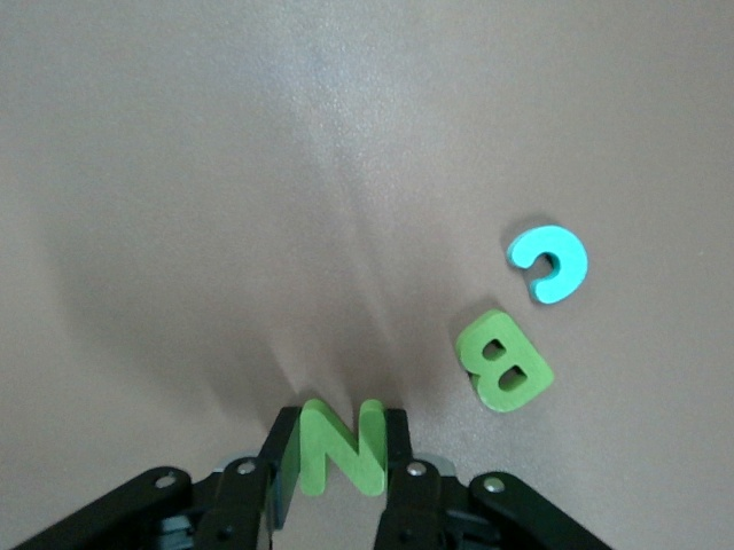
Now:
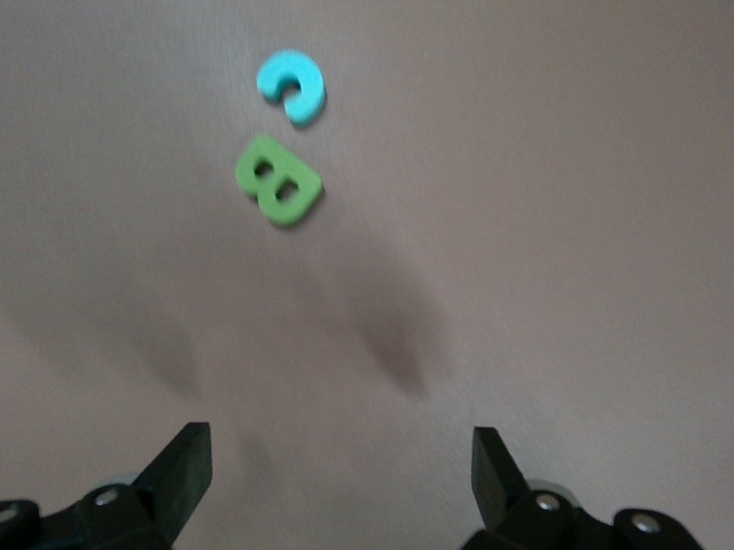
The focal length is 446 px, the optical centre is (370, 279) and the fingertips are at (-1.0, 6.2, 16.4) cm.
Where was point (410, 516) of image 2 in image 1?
out of view
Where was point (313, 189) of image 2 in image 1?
[542, 386]
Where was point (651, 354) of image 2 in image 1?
out of view
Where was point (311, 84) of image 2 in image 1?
[573, 271]
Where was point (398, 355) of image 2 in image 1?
out of view
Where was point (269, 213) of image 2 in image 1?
[486, 400]
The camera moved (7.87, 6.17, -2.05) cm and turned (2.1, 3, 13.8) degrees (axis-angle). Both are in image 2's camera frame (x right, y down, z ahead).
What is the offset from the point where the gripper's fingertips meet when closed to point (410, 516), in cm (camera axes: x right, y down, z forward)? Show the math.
Match in image 1: out of view, so can't triangulate
Depth ≈ 18.8 cm
Right of the camera = (x - centre x) * depth / focal length = (410 - 370) * 18.8 / 446 = 1.7 cm
Down from the camera = (y - centre y) * depth / focal length = (516 - 279) * 18.8 / 446 = 10.0 cm
From the fingertips = (right, down, depth) - fingertips = (1.7, 10.0, 18.8) - (-1.0, 6.2, 16.4) = (2.7, 3.8, 2.4) cm
Between the fingers? no
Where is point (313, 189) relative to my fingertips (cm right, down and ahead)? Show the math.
Match in image 1: (542, 386)
Lens distortion: small
With the camera's turn undone = (542, 386) rotated by (-2.1, -3, -13.8) degrees = (539, 360)
Parallax in x = 539 - 313 = 226 px
Pixels from centre = 539 - 370 = 169 px
Depth = (focal length * move right - pixels from centre * move ahead) / parallax = (446 * 7.87 - 169 * (-2.05)) / 226 = (3510.02 - (-346.45)) / 226 = 3856.47 / 226 = 17.1 cm
Right of the camera = (x - centre x) * depth / focal length = (313 - 370) * 17.1 / 446 = -2.2 cm
Down from the camera = (y - centre y) * depth / focal length = (189 - 279) * 17.1 / 446 = -3.5 cm
From the fingertips = (right, down, depth) - fingertips = (-2.2, -3.5, 17.1) - (-1.0, 6.2, 16.4) = (-1.2, -9.7, 0.7) cm
Between the fingers? no
